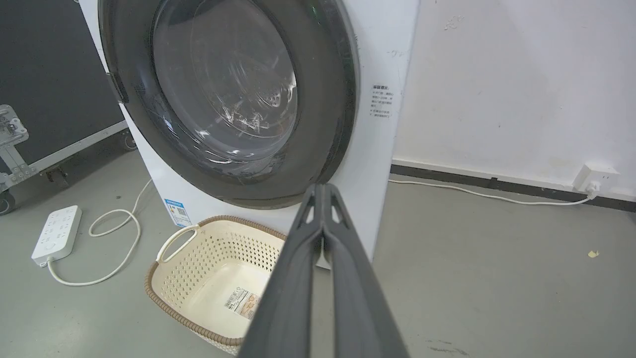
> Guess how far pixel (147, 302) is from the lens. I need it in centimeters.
around 59.2 cm
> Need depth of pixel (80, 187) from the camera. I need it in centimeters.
around 101.4 cm
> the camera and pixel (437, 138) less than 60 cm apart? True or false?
false
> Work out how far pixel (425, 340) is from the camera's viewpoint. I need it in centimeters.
around 51.9 cm
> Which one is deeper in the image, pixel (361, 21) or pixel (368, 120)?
pixel (368, 120)
